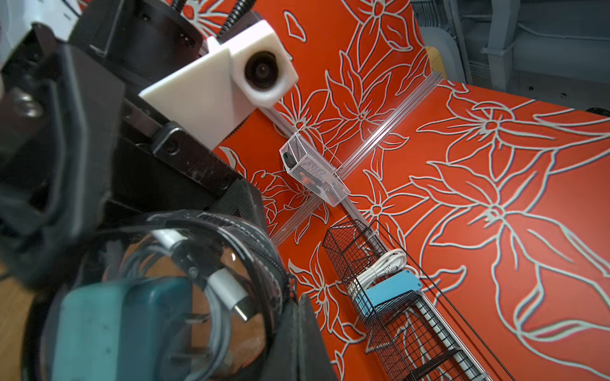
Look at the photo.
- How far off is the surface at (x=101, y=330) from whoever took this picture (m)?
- The surface at (x=101, y=330) is at a depth of 0.069 meters.
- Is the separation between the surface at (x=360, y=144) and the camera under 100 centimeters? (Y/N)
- Y
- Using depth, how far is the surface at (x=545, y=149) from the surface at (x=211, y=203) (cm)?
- The real-world distance between the surface at (x=545, y=149) and the surface at (x=211, y=203) is approximately 74.1 centimeters.
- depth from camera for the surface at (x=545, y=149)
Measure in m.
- Measured from the camera, the surface at (x=545, y=149) is 0.501 meters away.
